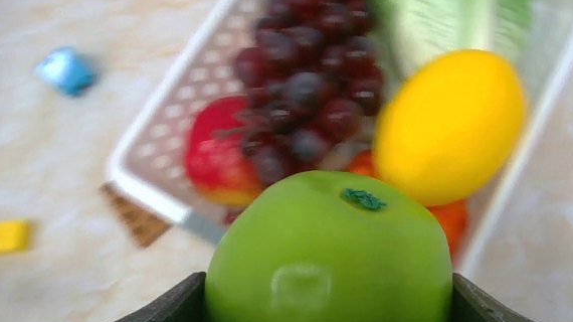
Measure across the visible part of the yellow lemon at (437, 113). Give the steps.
Actual size ≈ 5.9 cm
Opposite edges: (402, 85), (501, 165)
Apparent size = √((501 − 402)² + (165 − 85)²) = 127 px
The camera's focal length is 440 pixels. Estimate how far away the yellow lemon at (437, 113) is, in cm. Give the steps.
Depth = focal length × actual size ÷ apparent size = 440 × 5.9 ÷ 127 = 20.4 cm
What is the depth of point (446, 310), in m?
0.127
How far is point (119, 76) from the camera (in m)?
0.385
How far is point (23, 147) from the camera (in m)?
0.379
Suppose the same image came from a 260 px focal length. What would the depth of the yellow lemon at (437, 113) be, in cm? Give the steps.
Depth = focal length × actual size ÷ apparent size = 260 × 5.9 ÷ 127 = 12.1 cm
